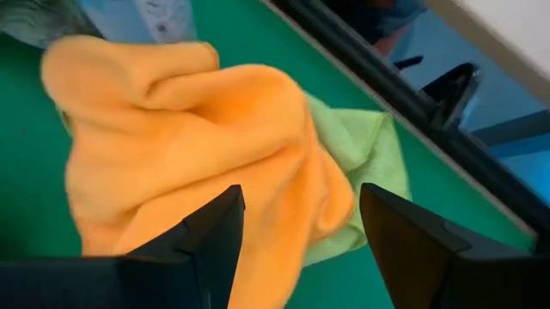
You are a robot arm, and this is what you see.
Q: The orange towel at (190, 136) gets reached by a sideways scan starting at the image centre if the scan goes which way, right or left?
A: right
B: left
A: B
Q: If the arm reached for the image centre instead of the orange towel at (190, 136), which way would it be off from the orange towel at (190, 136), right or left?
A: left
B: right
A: B
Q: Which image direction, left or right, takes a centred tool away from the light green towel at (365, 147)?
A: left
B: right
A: A
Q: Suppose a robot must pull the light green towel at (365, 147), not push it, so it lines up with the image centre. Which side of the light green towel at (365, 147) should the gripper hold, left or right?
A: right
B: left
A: B
